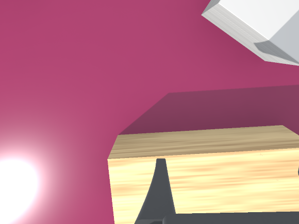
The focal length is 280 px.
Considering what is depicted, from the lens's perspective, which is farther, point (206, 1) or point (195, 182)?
point (206, 1)

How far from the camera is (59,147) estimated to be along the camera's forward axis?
0.791 ft

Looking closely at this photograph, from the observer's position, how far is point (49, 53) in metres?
0.22

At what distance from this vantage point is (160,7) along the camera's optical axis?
21.4 centimetres

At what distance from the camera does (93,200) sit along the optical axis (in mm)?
252

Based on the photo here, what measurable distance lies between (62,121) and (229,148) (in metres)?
0.14

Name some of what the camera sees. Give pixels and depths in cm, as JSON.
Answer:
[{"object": "block", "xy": [212, 171], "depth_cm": 18.7}]

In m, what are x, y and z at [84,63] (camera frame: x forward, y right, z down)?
(0.225, -0.051, -0.038)

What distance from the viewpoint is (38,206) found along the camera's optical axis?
0.25 metres

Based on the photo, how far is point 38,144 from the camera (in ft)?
0.79

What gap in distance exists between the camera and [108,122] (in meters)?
0.23

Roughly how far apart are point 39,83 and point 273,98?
18.8 centimetres

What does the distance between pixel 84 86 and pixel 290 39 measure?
150 millimetres

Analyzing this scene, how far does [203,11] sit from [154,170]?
0.12m

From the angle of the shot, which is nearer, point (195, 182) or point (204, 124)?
point (195, 182)

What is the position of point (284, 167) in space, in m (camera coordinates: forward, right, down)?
(0.185, 0.089, 0.037)

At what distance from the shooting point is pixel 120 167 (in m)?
0.19

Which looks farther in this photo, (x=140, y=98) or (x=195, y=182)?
(x=140, y=98)
